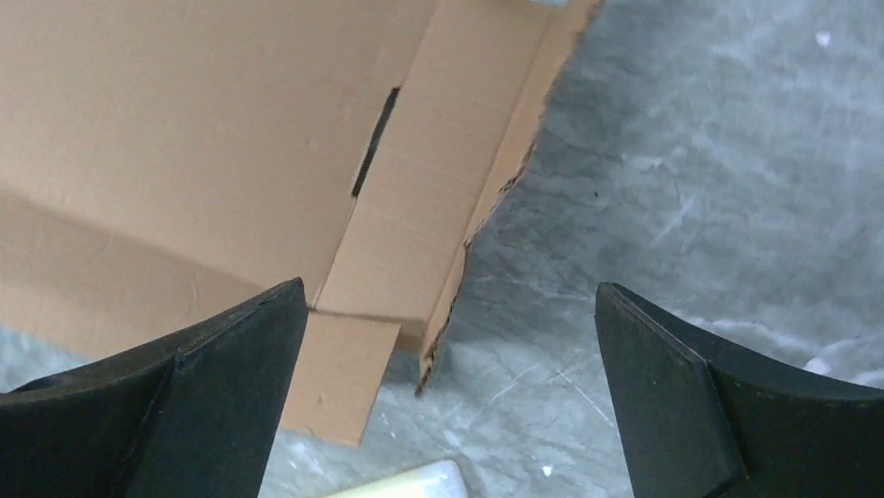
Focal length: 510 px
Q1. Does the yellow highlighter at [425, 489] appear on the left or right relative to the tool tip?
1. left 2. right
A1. 1

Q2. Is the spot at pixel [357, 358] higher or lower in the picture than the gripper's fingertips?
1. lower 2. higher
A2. 1

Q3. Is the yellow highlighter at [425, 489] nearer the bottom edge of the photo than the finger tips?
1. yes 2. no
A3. 1

